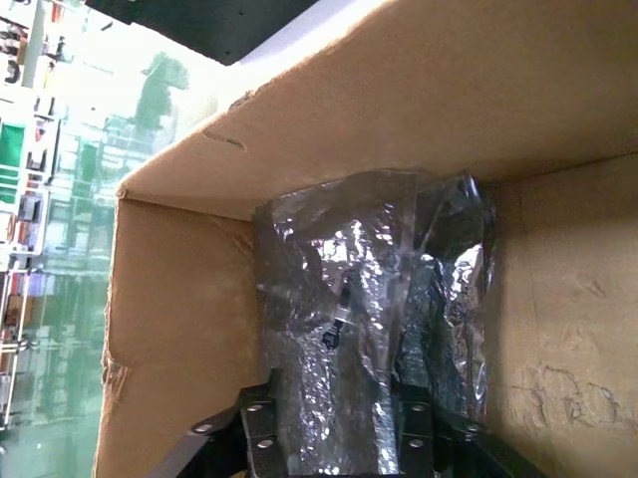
Measured from the camera, the point at (26, 123) is 209.9 inches away.
Of the point at (596, 129) and the point at (146, 168), the one with the larger depth is the point at (146, 168).
The depth at the point at (121, 457) is 8.5 inches.
The actual distance between the point at (450, 240) and the point at (68, 417) is close to 167.2 inches.
